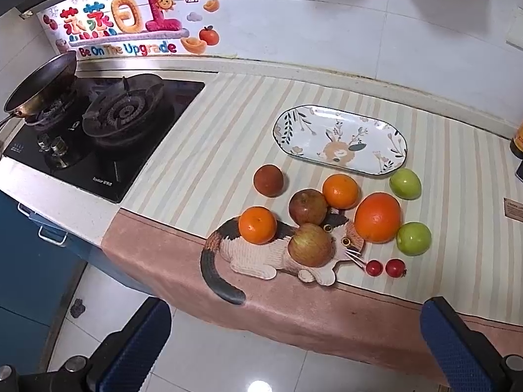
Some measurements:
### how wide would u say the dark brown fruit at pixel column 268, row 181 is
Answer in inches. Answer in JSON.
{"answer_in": 2.5}

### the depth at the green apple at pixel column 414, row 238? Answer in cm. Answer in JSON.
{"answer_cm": 46.6}

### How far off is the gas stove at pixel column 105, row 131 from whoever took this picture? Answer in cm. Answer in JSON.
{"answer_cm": 64.5}

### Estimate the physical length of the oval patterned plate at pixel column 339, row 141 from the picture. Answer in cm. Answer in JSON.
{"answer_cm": 28.6}

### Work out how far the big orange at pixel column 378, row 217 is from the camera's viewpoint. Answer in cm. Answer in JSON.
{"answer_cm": 47.2}

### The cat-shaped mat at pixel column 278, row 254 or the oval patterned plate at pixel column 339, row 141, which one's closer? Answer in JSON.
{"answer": "cat-shaped mat"}

